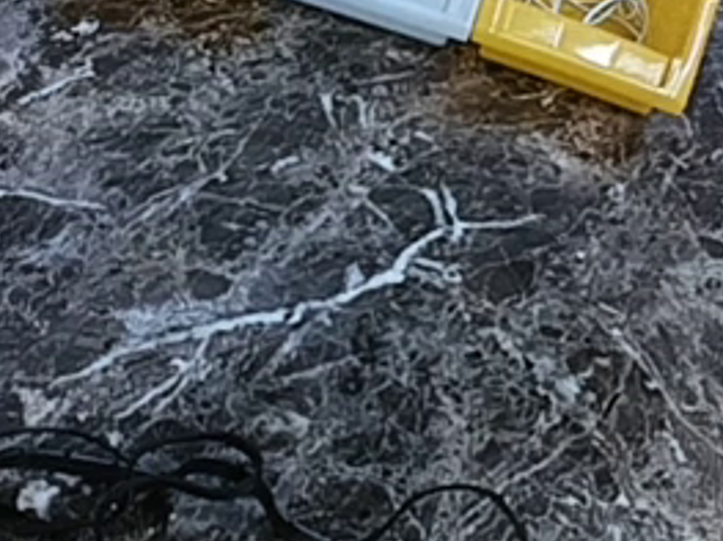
Where along the depth axis is the spot at 125,237, counting from the camera? No need to be exact. Answer in a sentence.

It's roughly 0.36 m from the lens.

How far are the spot at 328,229 and the spot at 413,339 from each other? No need to be exact. Tell me briefly.

Best guess: 0.06 m.

Which is closer: the spot at 12,185, the spot at 606,61? Answer in a sentence.

The spot at 12,185 is in front.

How much distance separates the camera from the spot at 243,155? No need to be exact. Tell me briefly.

Around 0.41 m.

